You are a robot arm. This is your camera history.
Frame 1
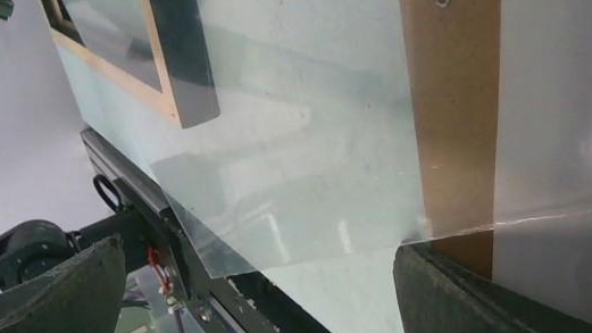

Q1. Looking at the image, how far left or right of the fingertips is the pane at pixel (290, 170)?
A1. 12 mm to the right.

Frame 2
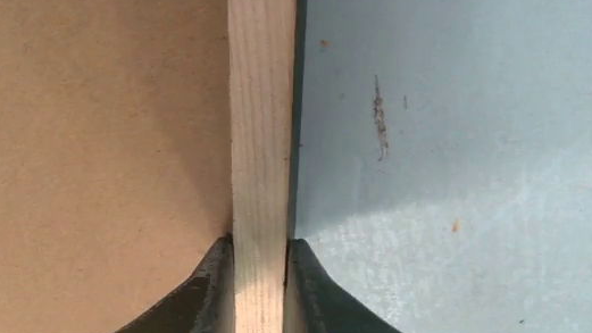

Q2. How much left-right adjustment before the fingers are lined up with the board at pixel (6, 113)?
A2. 77 mm to the left.

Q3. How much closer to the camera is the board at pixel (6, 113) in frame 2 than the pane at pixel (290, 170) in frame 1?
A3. 48 mm.

